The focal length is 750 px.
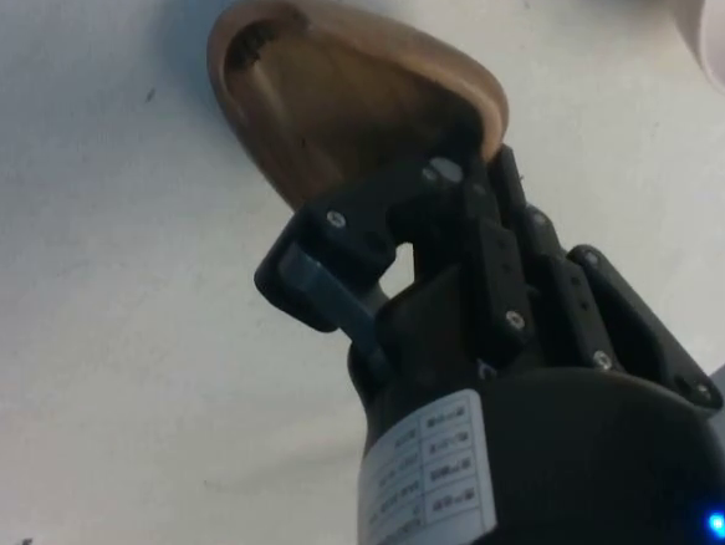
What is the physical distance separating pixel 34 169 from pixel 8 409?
13.8 cm

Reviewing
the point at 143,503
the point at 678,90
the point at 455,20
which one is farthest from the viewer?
the point at 143,503

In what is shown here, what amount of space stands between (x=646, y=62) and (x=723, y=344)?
1.064ft

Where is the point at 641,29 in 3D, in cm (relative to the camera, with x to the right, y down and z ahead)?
(11.3, -9.8, 31.1)

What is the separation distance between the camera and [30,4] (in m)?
0.220

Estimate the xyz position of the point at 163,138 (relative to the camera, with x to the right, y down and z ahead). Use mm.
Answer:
(-70, -47, 268)

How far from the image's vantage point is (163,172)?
0.278 meters

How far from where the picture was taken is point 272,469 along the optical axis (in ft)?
1.553

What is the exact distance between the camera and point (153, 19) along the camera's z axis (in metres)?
0.236

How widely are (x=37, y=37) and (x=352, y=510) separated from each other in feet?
1.392

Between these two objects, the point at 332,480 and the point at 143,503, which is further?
the point at 332,480

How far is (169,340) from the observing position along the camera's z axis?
34.8 centimetres

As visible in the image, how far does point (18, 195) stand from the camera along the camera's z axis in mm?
264

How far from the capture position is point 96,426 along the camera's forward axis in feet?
1.231

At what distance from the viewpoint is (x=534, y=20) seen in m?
0.289

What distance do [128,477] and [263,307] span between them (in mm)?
142

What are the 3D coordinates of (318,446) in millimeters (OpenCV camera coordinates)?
(-27, 109, 472)

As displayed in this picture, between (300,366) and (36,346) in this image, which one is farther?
(300,366)

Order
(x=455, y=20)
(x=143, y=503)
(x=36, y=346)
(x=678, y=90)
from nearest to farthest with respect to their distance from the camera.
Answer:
(x=455, y=20)
(x=36, y=346)
(x=678, y=90)
(x=143, y=503)

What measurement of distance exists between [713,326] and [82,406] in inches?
16.73

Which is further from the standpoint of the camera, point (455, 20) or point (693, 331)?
point (693, 331)

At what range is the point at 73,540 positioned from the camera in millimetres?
447

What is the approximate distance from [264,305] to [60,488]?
160mm
